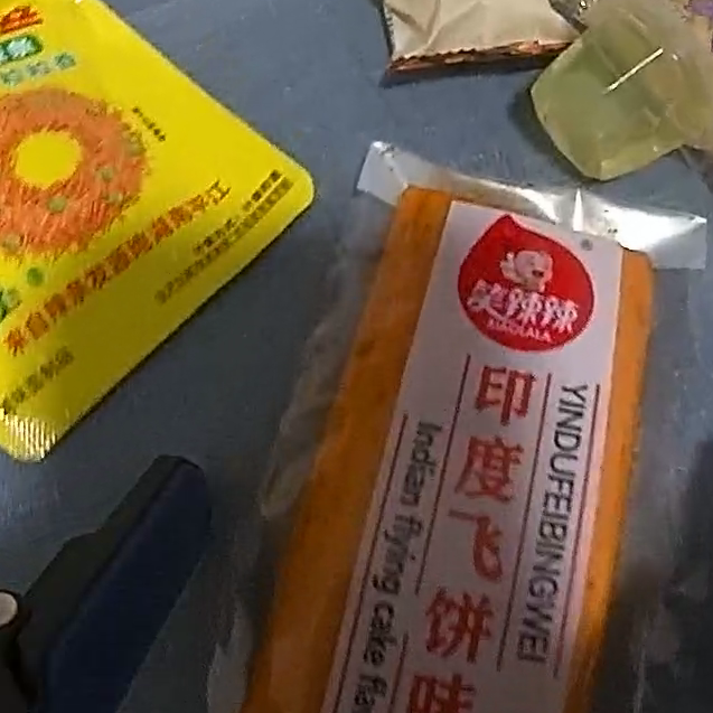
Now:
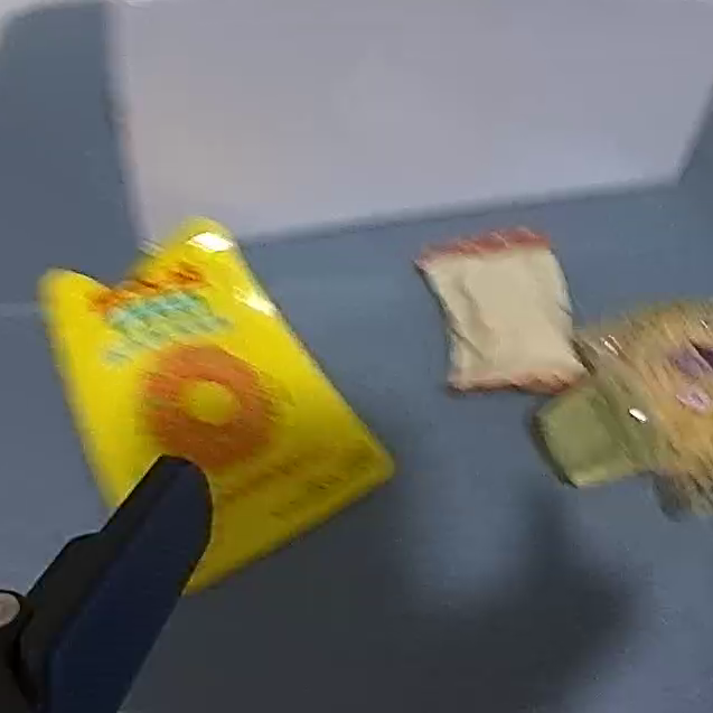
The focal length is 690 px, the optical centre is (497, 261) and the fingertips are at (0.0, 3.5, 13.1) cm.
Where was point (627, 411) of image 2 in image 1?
[646, 64]
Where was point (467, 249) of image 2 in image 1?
out of view
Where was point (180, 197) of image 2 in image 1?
out of view
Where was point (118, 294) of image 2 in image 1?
out of view
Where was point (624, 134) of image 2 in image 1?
out of view
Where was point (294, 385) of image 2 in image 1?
[166, 113]
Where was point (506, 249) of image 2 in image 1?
out of view
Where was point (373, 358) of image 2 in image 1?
[277, 60]
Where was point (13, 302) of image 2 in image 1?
out of view
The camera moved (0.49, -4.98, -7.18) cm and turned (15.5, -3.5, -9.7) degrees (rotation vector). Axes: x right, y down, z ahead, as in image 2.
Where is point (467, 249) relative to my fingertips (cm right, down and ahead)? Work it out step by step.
Match in image 1: out of view, so can't triangulate
Depth by eye ≈ 29.6 cm
Right of the camera = (x − centre x) × depth / focal length = (467 − 497) × 29.6 / 690 = -1.3 cm
Down from the camera = (y − centre y) × depth / focal length = (249 − 261) × 29.6 / 690 = -0.5 cm
Offset = (right, down, depth) − fingertips = (-1.3, -0.5, 29.6) − (0.0, 3.5, 13.1) = (-1.3, -4.0, 16.5) cm
Would the fingertips close on that exact spot? no
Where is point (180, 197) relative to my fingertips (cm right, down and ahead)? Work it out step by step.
Match in image 1: out of view, so can't triangulate
Depth by eye ≈ 25.4 cm
Right of the camera ≈ -12.7 cm
Down from the camera ≈ -2.5 cm
Offset = (right, down, depth) − fingertips = (-12.7, -2.5, 25.4) − (0.0, 3.5, 13.1) = (-12.7, -6.0, 12.3) cm
Would the fingertips close on that exact spot? no
